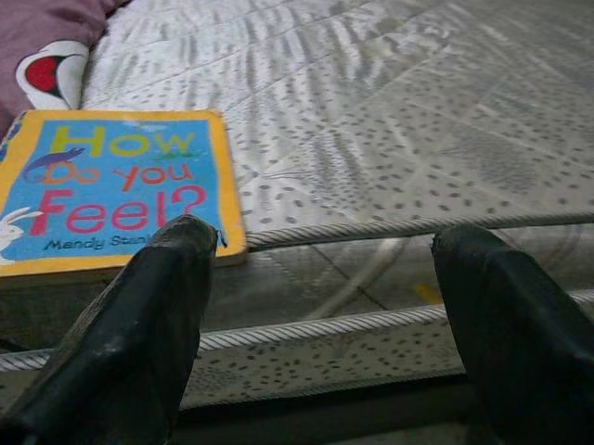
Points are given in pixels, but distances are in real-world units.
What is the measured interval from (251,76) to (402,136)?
19.0cm

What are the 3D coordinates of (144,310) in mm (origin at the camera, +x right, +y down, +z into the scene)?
(-24, 15, 60)

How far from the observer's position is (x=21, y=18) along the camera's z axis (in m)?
0.415

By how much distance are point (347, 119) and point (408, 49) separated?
9.04 inches

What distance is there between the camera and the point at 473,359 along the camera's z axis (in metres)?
0.080

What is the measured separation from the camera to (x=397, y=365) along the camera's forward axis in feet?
1.142

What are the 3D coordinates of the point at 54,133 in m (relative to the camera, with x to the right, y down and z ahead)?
(-0.195, -0.070, 0.302)

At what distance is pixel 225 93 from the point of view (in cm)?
40.3

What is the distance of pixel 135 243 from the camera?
0.229 m

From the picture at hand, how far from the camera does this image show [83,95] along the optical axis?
38.1 cm

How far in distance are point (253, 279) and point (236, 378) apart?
0.111m

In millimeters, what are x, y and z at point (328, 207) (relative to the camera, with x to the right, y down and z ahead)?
(23, -9, 282)

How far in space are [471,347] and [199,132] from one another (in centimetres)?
29.8

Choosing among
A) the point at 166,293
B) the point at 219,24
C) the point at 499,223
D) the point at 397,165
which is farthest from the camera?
the point at 219,24

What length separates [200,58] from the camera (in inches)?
18.12

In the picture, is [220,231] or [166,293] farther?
[220,231]

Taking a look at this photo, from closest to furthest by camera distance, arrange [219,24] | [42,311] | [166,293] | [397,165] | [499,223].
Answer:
1. [166,293]
2. [42,311]
3. [499,223]
4. [397,165]
5. [219,24]

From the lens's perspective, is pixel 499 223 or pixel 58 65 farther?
pixel 58 65

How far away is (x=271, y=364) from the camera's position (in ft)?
1.008

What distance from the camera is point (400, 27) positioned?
1.952 ft

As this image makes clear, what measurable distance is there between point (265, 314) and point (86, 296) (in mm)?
114

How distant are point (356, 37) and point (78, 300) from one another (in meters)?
0.497
